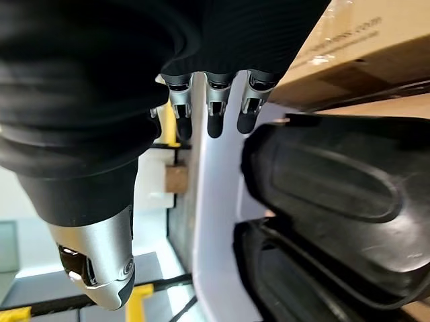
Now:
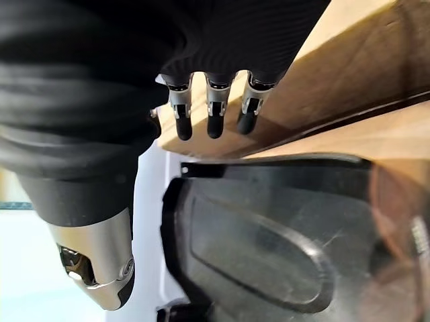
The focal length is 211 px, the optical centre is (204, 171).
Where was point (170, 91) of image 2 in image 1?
on the gripper
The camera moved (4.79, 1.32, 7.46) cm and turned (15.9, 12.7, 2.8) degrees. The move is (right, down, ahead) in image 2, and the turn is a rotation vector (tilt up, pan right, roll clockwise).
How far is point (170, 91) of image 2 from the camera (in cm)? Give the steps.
Same point in image 1: it moves with the camera, so can't triangulate
Depth by eye ≈ 14.3 cm
